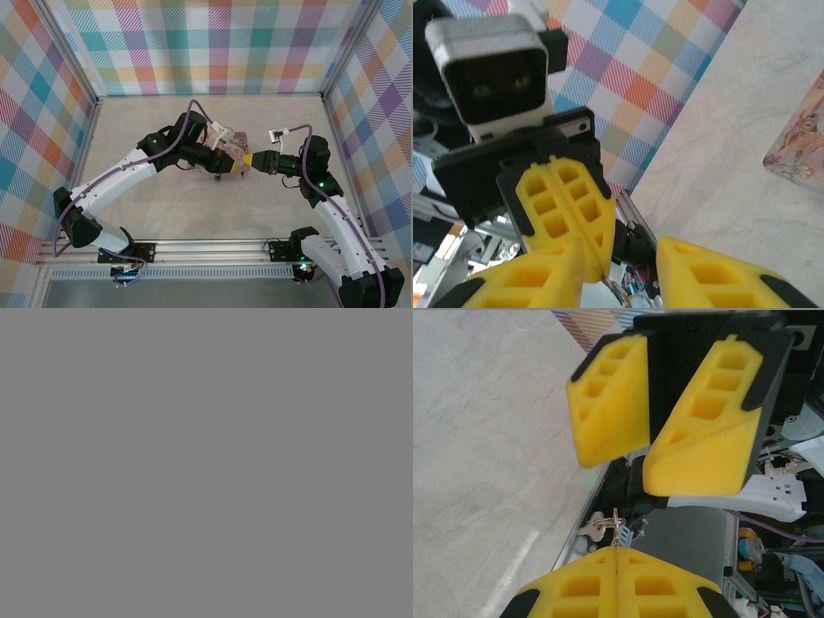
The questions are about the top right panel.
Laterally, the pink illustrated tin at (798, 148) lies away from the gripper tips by 0.211 meters to the right.
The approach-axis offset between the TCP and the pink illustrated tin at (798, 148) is 0.198 meters.
